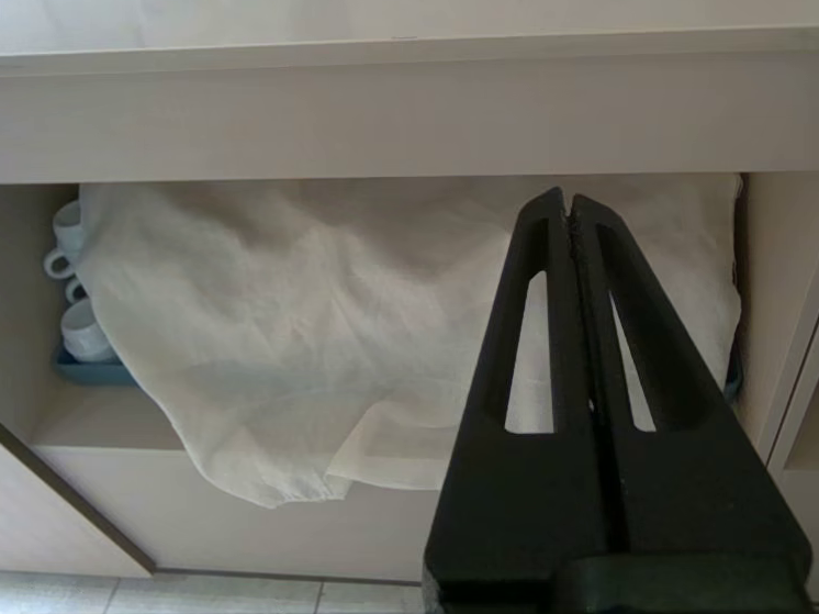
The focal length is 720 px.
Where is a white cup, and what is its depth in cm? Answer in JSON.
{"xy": [82, 335], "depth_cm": 82.4}
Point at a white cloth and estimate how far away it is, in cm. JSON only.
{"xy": [292, 294], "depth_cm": 73.4}
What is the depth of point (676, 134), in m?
0.433
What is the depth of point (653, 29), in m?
0.385
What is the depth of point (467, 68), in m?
0.408
